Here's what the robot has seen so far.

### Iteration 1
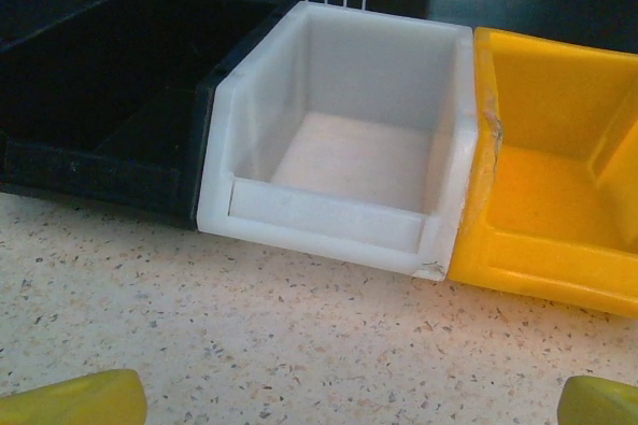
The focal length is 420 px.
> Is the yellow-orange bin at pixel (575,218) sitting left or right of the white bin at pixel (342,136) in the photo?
right
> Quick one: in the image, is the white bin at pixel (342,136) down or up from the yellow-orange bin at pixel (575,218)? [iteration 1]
up

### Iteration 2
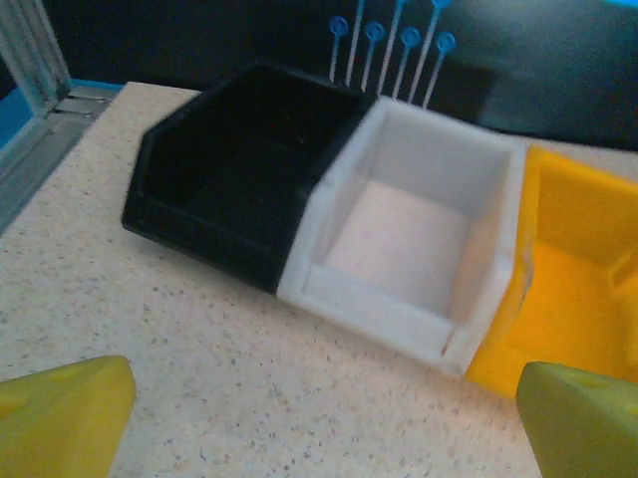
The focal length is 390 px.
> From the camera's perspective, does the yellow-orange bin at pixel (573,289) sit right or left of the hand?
right
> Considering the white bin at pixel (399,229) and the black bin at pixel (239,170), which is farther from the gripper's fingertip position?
black bin
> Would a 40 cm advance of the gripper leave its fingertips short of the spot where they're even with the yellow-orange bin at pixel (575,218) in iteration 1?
No
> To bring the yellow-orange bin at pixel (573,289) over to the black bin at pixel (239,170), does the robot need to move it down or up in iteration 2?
up
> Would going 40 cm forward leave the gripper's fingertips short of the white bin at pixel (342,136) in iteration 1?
No
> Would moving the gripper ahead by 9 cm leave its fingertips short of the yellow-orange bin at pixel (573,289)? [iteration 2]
Yes
